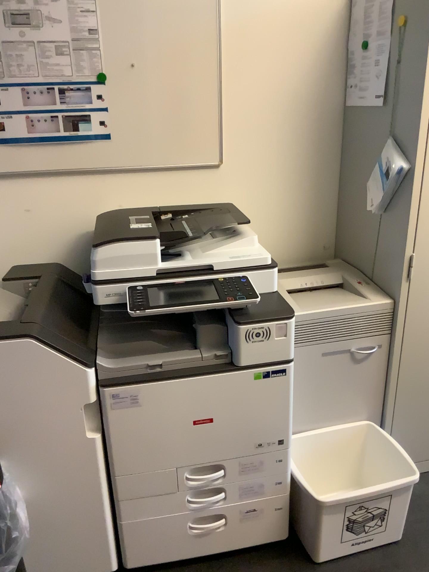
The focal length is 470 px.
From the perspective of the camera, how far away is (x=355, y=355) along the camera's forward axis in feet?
5.77

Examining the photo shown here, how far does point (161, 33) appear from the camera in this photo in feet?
5.50

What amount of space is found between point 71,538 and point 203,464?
1.57ft

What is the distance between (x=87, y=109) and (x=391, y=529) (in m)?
1.83

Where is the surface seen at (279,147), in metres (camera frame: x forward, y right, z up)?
(1.92, 0.27, 0.54)

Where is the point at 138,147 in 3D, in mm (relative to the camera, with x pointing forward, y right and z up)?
(1786, -282, 498)

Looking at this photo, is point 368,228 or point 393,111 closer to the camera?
point 393,111

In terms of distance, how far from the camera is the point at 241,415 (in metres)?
1.46

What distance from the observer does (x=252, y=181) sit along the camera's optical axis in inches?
76.7

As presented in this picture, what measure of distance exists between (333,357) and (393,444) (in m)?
0.38

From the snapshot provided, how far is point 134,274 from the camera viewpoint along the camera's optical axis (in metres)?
1.42

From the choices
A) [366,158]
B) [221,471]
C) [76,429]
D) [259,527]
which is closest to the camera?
[76,429]

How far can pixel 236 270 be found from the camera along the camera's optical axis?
4.82 ft

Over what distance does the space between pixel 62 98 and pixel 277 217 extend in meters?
0.95

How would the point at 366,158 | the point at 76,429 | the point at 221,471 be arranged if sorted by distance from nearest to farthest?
the point at 76,429 < the point at 221,471 < the point at 366,158

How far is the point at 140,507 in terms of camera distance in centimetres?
151

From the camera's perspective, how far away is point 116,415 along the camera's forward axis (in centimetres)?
139

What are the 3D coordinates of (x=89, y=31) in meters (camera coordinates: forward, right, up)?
(1.61, -0.42, 0.84)

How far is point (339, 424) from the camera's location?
72.9 inches

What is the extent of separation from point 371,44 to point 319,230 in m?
0.74

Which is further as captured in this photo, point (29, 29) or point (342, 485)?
point (342, 485)

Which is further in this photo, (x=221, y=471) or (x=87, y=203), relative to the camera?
(x=87, y=203)

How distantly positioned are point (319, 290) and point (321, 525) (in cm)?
81
